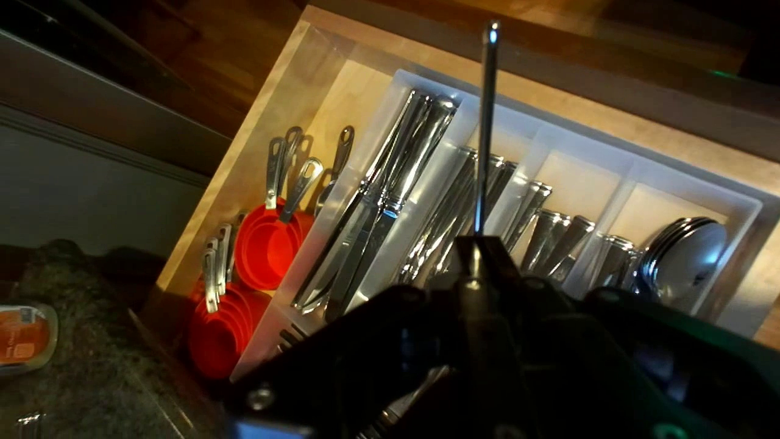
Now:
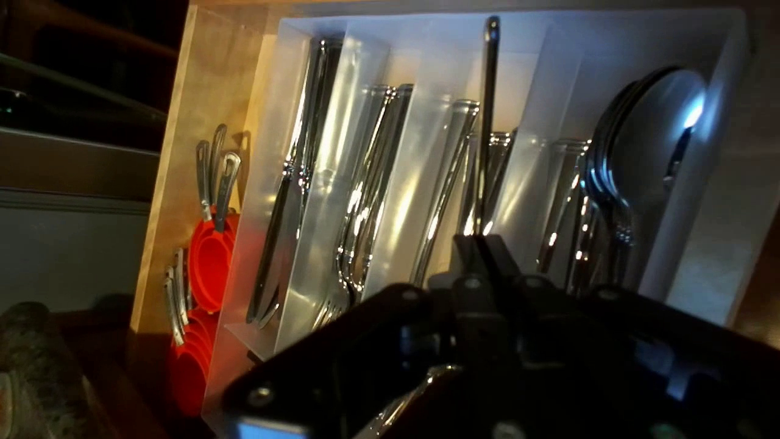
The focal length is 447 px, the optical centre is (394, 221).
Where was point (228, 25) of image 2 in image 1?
[325, 45]
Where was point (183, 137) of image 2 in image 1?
[260, 129]
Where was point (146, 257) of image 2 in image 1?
[193, 225]
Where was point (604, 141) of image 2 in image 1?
[656, 251]
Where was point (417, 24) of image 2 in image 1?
[521, 117]
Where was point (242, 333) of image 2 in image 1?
[291, 314]
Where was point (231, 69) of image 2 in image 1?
[315, 80]
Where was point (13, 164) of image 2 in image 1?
[94, 107]
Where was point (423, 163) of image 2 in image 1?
[497, 219]
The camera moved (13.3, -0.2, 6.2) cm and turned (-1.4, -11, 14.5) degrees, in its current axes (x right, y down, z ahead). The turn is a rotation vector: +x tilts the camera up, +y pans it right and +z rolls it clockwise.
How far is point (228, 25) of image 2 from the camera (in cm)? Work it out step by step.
Match in image 1: (325, 45)
Lens distortion: small
With the camera's turn undone = (325, 45) rotated by (1.4, 11, -14.5) degrees = (368, 48)
Disparity in x = 368 - 228 = 140 px
Pixels from centre = 368 - 394 = -26 px
Depth = (focal length * move right - pixels from centre * move ahead) / disparity = (447 * 13.3 - (-26) * 6.2) / 140 = (5945.1 - (-161.2)) / 140 = 6106.3 / 140 = 43.6 cm
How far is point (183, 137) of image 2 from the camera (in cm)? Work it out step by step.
Match in image 1: (260, 129)
Lens distortion: small
With the camera's turn undone = (260, 129) rotated by (1.4, 11, -14.5) degrees = (329, 146)
Disparity in x = 329 - 183 = 146 px
Pixels from centre = 329 - 394 = -65 px
Depth = (focal length * move right - pixels from centre * move ahead) / disparity = (447 * 13.3 - (-65) * 6.2) / 146 = (5945.1 - (-403)) / 146 = 6348.1 / 146 = 43.5 cm
